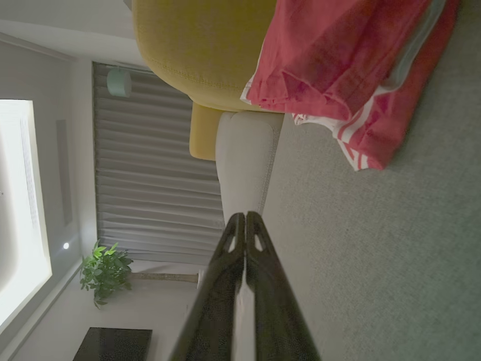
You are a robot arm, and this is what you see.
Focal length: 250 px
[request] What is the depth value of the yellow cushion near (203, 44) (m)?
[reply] 0.486 meters
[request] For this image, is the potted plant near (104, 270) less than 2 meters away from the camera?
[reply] No
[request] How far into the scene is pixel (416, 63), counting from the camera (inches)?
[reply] 5.4 inches
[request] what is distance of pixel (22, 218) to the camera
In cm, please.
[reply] 271.4 centimeters
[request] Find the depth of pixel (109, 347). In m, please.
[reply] 2.491 meters
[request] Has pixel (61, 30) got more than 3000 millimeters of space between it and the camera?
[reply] No
